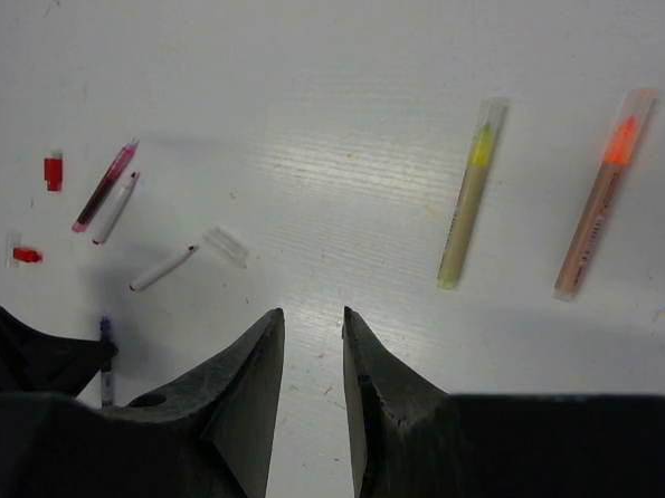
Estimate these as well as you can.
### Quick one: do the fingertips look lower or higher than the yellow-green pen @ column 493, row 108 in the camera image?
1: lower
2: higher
1

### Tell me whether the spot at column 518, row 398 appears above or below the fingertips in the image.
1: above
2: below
2

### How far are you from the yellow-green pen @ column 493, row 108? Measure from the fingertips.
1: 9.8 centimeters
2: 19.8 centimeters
2

